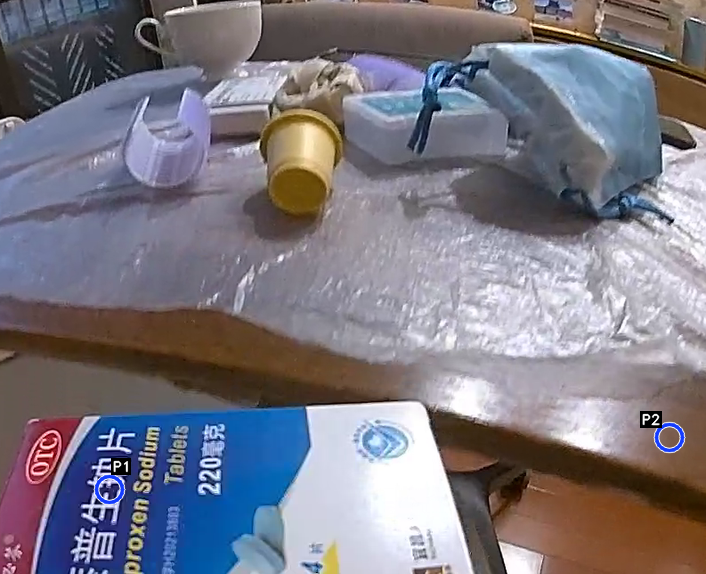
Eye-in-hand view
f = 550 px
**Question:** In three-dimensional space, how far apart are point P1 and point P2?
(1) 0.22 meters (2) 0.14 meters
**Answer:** 2

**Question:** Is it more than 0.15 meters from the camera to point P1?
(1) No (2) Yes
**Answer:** 1

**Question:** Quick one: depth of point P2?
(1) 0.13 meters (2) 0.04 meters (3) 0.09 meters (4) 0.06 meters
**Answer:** 1

